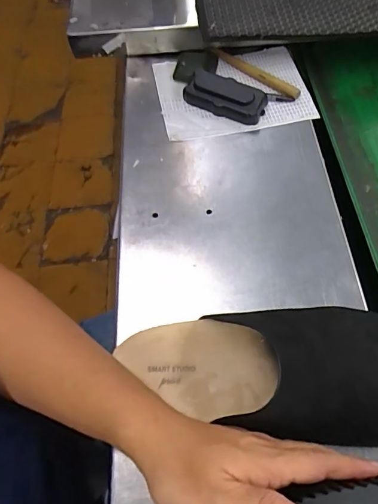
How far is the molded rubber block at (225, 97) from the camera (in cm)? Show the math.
Edge pixels: (184, 86), (264, 113)
Actual size: about 11.1 cm
Size in the image = sqrt((264 - 184)^2 + (113 - 86)^2) = 84 px
Focal length: about 420 px
Distance from the camera = focal length * actual size / size in the image = 420 * 11.1 / 84 = 55.5 cm
